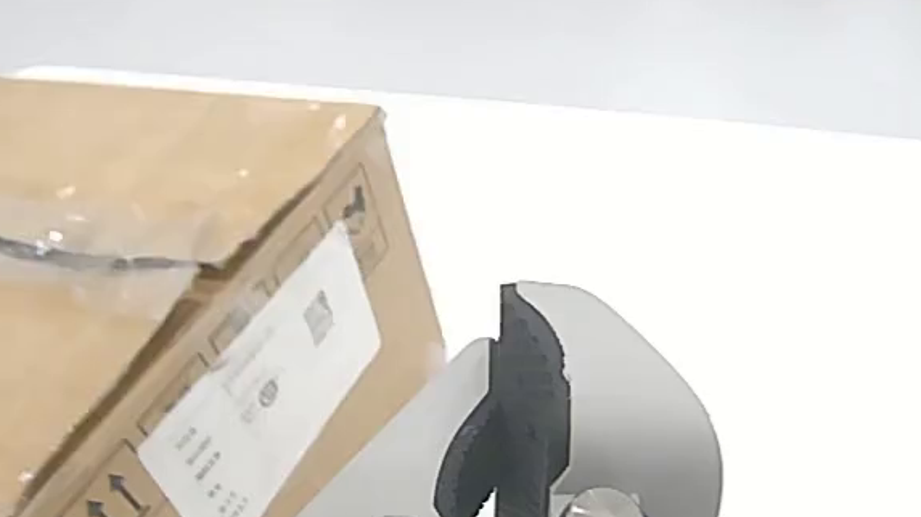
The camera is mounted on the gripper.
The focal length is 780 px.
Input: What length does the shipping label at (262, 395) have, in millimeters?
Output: Probably 124 millimeters.
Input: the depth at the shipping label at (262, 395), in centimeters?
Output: Depth: 30.1 centimeters.
